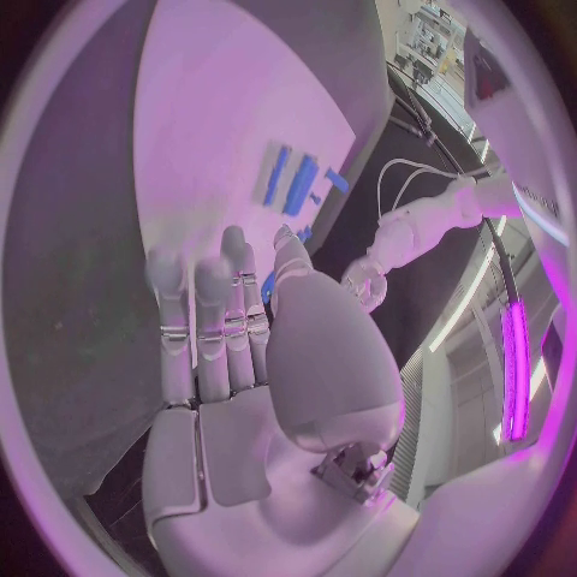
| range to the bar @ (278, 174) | 5.9 inches |
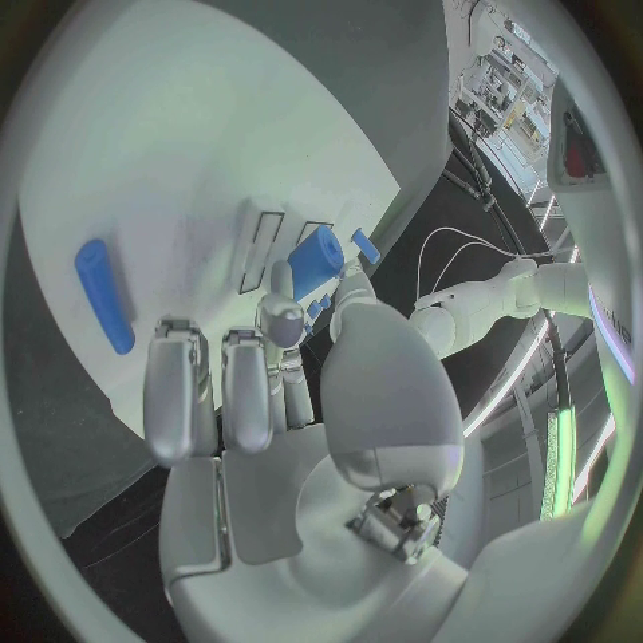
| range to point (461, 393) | 33.1 inches |
